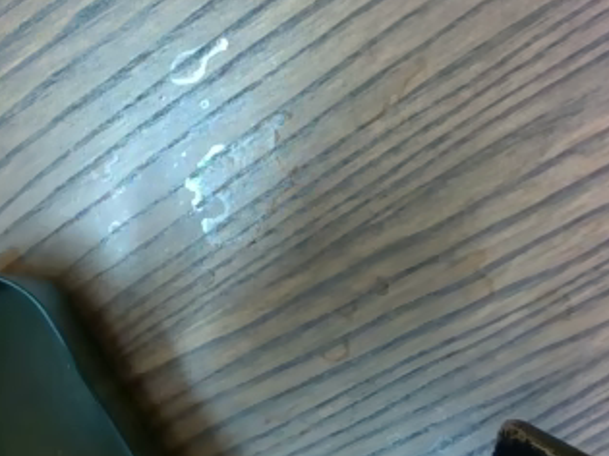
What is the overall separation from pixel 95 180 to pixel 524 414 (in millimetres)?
159

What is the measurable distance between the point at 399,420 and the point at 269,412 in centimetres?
4.2

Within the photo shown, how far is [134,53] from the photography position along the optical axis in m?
0.199

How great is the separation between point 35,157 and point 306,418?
0.126 meters

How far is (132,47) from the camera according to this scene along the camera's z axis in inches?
7.81

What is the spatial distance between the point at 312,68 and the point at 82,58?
0.075m

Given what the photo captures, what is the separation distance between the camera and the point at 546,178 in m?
0.211

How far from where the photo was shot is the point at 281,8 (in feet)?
0.659

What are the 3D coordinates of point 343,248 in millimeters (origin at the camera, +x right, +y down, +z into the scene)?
(12, 7, 209)

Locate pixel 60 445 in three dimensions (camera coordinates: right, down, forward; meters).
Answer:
(-0.083, 0.074, 0.203)

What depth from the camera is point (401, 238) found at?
0.210 meters

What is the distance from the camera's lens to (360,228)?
20.9cm

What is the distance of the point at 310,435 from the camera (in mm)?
214

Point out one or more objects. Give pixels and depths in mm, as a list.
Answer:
- table [348,109]: 205 mm

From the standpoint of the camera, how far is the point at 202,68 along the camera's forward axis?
0.201m
